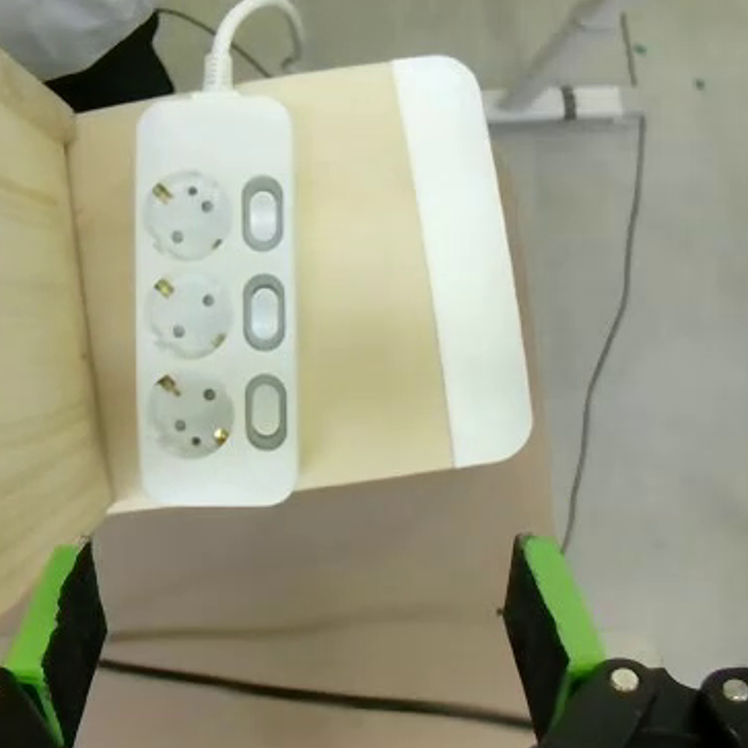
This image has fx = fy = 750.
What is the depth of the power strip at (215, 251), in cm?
32.4
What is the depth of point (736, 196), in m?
1.26
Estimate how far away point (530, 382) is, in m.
0.36
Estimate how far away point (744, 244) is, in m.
1.26
